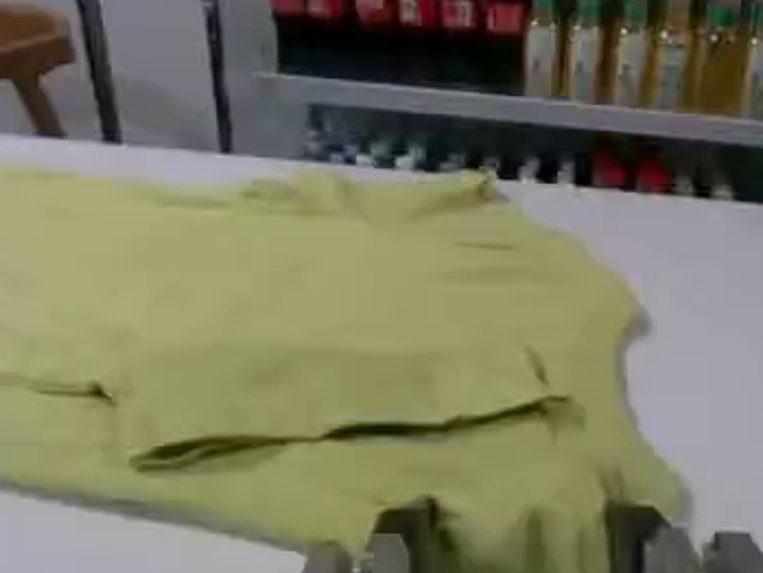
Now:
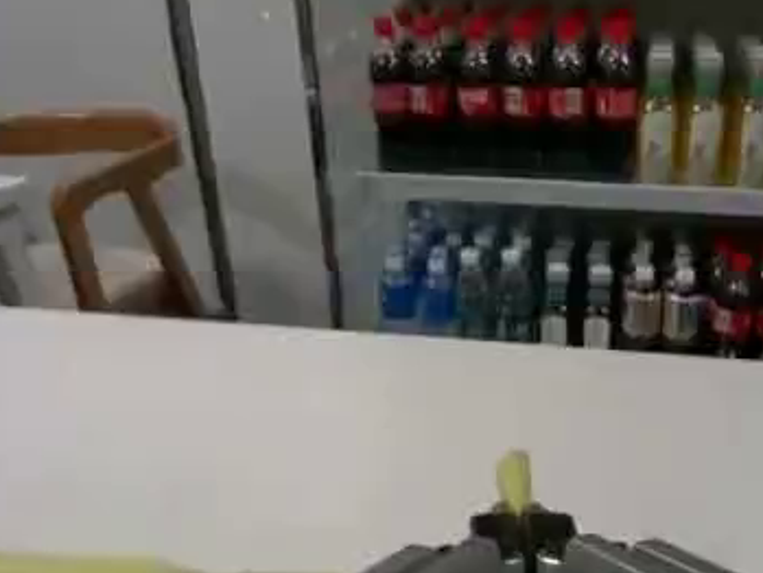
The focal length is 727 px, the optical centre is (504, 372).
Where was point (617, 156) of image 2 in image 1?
[504, 70]
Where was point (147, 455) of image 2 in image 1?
[34, 217]
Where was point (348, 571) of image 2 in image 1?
[205, 279]
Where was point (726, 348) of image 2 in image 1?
hidden
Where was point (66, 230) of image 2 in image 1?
out of view
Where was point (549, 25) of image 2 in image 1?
out of view
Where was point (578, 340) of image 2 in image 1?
hidden
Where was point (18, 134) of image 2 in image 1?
out of view
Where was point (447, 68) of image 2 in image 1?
out of view
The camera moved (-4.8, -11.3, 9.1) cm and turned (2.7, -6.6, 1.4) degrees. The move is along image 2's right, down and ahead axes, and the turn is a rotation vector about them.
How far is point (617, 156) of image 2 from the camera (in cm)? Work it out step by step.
Same point in image 1: (504, 70)
Lens distortion: small
Corrected for the turn = (504, 70) rotated by (-2.7, 6.6, -1.4) degrees = (580, 107)
Disparity in y = 107 - 156 = -49 px
Pixels from centre = 107 - 372 = -265 px
Depth = (focal length * move down - pixels from centre * move ahead) / disparity = (727 * (-11.3) - (-265) * 9.1) / (-49) = (-8215.1 - (-2411.5)) / (-49) = -5803.6 / (-49) = 118.4 cm
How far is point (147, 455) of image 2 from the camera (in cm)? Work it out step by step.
Same point in image 1: (34, 217)
Lens distortion: small
Corrected for the turn = (34, 217) rotated by (-2.7, 6.6, -1.4) degrees = (145, 271)
Disparity in y = 271 - 455 = -184 px
Pixels from centre = 271 - 372 = -101 px
Depth = (focal length * move down - pixels from centre * move ahead) / disparity = (727 * (-11.3) - (-101) * 9.1) / (-184) = (-8215.1 - (-919.1)) / (-184) = -7296 / (-184) = 39.7 cm
